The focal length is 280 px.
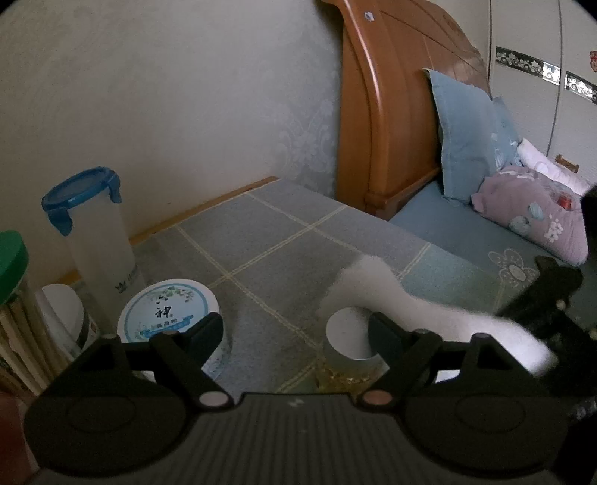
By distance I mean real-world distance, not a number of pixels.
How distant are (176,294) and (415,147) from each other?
0.577 metres

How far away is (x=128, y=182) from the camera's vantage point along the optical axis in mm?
352

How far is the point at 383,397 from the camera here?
2.38 inches

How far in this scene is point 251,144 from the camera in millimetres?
495

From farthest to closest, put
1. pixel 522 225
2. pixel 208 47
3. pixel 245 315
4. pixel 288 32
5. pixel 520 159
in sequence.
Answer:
pixel 520 159, pixel 522 225, pixel 288 32, pixel 208 47, pixel 245 315

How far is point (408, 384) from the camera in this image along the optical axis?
6.5 centimetres

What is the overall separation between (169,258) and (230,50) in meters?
0.353

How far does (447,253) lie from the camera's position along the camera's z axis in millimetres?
370

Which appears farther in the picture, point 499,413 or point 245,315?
point 245,315

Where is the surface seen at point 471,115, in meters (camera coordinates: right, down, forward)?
(0.509, -0.391, 0.614)

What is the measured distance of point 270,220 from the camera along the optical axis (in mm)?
434

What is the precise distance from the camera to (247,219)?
0.433 m

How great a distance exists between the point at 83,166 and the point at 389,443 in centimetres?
41.9

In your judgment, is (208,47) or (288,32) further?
(288,32)

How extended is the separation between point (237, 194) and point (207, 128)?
0.137 meters

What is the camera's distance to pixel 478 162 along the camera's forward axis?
641 mm

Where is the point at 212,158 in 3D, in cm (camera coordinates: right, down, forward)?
(-14.3, -16.0, 44.9)

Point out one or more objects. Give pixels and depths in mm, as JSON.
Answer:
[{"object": "tall frosted container", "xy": [99, 239], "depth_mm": 194}, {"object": "round tub", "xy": [170, 310], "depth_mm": 215}, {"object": "small white-capped jar", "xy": [349, 338], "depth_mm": 147}, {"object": "wooden headboard", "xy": [388, 112], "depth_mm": 454}, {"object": "grey checked cloth", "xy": [276, 239], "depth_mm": 392}]
